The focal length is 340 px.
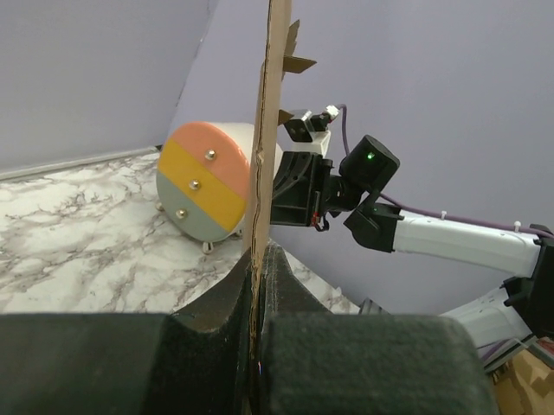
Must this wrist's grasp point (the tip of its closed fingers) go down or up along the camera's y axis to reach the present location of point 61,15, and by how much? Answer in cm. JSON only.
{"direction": "up", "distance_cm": 34.9}

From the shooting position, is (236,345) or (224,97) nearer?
(236,345)

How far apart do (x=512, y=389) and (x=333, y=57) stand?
848 millimetres

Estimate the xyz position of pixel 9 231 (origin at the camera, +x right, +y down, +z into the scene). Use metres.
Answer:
(-0.443, 0.031, 0.548)

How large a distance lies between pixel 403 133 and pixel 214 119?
504mm

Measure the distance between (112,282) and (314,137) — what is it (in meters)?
0.413

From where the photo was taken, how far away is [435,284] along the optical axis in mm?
830

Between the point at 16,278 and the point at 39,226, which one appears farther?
the point at 39,226

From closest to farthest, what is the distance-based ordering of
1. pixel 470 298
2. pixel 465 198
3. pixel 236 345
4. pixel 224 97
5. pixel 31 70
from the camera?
pixel 236 345, pixel 31 70, pixel 465 198, pixel 470 298, pixel 224 97

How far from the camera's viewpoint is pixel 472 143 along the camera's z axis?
67.8cm

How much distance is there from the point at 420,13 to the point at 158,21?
543 millimetres

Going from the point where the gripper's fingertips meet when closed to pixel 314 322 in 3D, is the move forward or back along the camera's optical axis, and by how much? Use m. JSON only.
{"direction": "back", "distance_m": 0.116}

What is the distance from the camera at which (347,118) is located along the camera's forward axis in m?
0.770

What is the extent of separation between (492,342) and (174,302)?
50.8 centimetres

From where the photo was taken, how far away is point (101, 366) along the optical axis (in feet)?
0.100

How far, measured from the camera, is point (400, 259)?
84.8 cm

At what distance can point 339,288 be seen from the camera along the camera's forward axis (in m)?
0.901

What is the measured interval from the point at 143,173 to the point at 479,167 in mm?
774

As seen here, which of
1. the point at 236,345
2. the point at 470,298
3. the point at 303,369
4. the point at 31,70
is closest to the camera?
the point at 303,369

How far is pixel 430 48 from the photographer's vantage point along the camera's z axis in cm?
65.8

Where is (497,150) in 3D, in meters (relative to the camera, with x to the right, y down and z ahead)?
(0.428, -0.123, 0.663)

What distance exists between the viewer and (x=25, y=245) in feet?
1.785

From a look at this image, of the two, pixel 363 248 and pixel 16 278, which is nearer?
pixel 16 278

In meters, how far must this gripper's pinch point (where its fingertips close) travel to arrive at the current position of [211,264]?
0.602

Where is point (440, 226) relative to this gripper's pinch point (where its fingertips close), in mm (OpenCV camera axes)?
(228, 2, 316)

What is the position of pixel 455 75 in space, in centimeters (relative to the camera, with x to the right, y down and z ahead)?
(34.2, -26.6, 65.4)

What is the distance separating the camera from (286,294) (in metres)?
0.090
